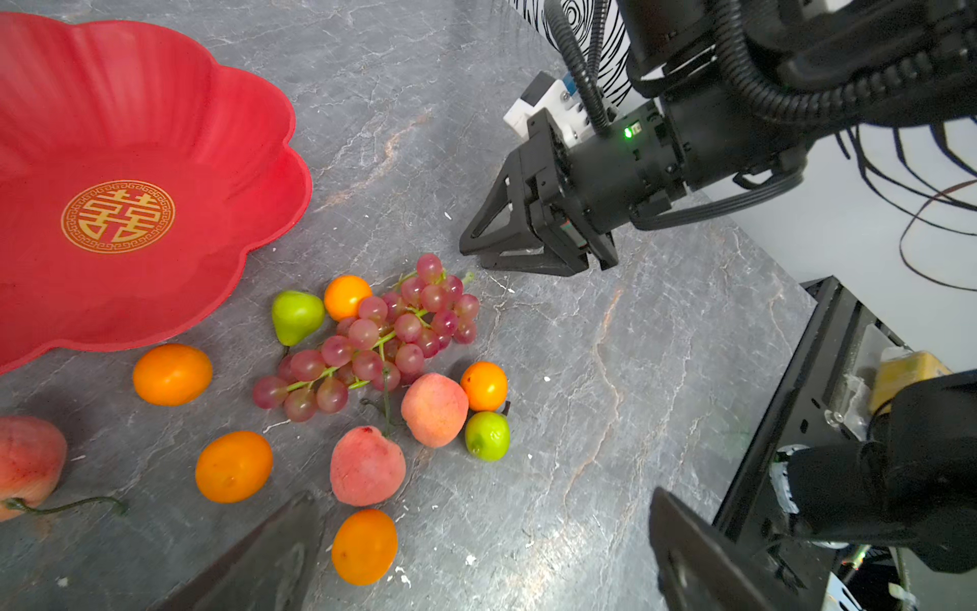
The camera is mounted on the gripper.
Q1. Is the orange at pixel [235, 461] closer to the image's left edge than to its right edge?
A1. yes

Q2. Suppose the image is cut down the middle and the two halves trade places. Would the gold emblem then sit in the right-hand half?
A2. yes

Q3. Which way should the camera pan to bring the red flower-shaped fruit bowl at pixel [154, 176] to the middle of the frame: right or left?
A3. left

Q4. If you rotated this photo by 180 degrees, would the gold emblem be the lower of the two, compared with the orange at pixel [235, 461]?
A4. yes

